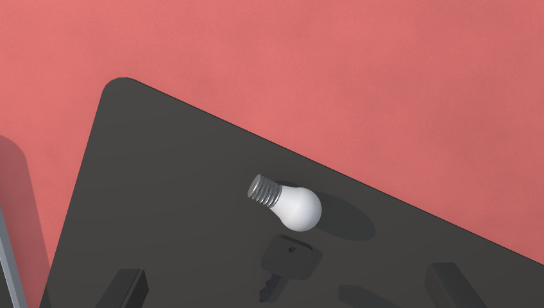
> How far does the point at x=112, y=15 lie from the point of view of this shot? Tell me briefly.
Close to 5.4 inches.
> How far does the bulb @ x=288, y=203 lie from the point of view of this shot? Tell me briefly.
Looks like 5.9 inches.
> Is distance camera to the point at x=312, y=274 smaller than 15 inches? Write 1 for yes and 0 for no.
1
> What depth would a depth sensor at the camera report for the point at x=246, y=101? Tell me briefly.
About 6.0 inches.
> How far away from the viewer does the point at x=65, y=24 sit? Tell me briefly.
Looks like 5.5 inches.
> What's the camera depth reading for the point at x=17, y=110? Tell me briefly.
Its depth is about 6.0 inches.
